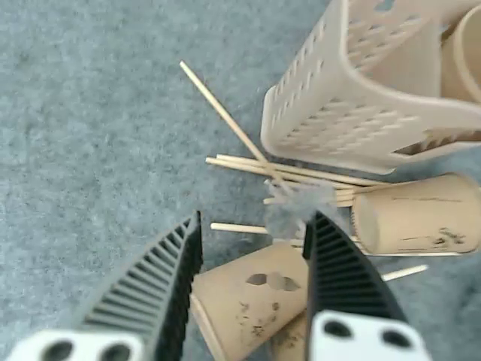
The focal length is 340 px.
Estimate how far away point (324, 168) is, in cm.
29.5
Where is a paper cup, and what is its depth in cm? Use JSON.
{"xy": [388, 214], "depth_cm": 25.0}
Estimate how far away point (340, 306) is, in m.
0.086
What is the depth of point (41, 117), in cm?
26.4
